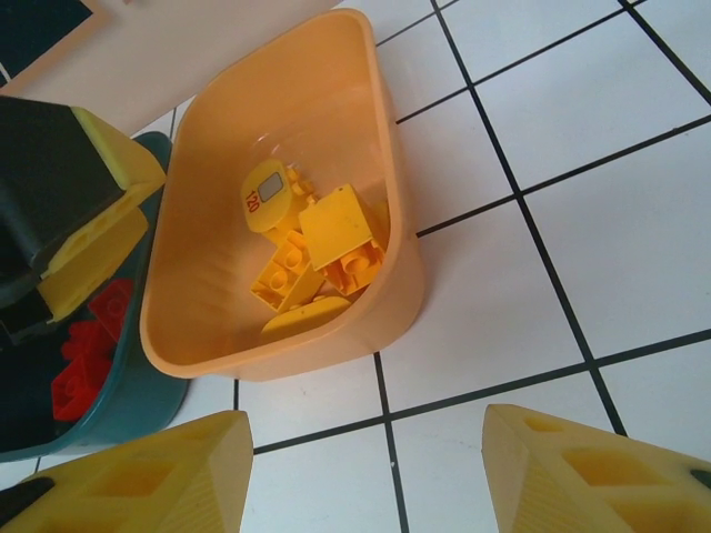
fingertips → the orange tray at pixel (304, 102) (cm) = 31
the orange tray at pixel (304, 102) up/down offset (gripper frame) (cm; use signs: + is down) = -4
